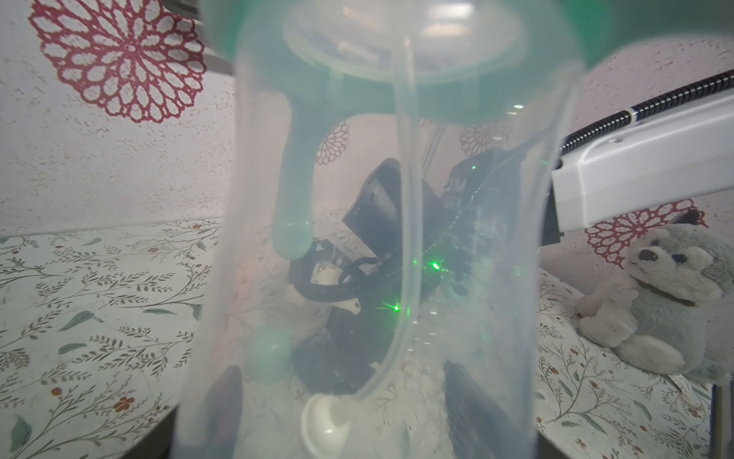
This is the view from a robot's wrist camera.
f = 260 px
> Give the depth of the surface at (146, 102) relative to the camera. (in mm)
approximately 432mm
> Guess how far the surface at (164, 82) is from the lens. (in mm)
approximately 433mm
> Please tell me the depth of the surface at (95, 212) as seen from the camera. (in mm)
approximately 460mm
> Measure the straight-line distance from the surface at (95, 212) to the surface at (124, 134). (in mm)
approximately 145mm
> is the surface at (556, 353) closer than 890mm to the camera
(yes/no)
yes
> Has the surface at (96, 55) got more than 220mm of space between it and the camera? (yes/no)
yes
